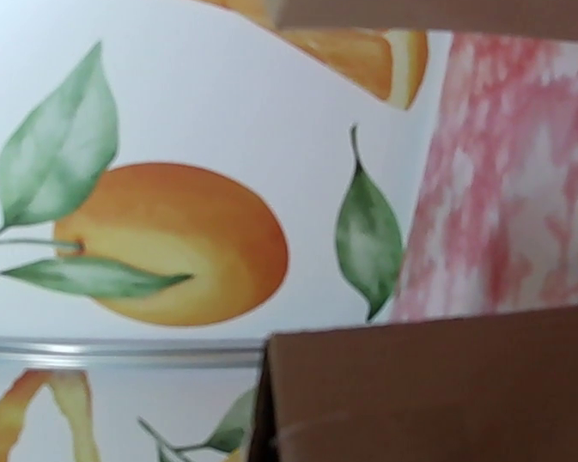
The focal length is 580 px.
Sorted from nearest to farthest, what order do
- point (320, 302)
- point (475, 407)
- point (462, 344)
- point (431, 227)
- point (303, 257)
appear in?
point (475, 407), point (462, 344), point (431, 227), point (303, 257), point (320, 302)

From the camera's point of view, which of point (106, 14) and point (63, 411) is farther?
point (63, 411)

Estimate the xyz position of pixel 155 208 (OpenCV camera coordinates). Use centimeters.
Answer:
(-14.5, -2.5, 61.2)

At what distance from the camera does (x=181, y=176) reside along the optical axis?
584 millimetres

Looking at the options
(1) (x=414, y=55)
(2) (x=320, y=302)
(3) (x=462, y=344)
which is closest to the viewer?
(3) (x=462, y=344)

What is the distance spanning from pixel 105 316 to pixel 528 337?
642mm

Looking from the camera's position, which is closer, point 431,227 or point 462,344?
point 462,344

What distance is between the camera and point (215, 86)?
1.685 feet

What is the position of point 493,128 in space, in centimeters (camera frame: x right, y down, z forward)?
(14.5, -7.3, 38.5)

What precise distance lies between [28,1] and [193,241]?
328 millimetres

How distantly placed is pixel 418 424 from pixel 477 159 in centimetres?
29.0

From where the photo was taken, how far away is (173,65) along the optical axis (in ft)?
1.624

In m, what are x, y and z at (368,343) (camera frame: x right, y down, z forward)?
(0.028, 0.040, 0.200)

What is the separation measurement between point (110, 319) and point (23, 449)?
226 mm

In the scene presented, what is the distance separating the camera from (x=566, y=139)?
285mm

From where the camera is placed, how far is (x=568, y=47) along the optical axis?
272 millimetres

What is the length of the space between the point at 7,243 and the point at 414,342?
58.2cm

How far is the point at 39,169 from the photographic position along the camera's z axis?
56.3 cm

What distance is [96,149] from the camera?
553 millimetres

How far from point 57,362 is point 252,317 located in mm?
300

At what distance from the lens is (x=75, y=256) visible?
658mm

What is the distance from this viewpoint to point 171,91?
513 millimetres

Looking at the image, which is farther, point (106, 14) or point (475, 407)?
point (106, 14)
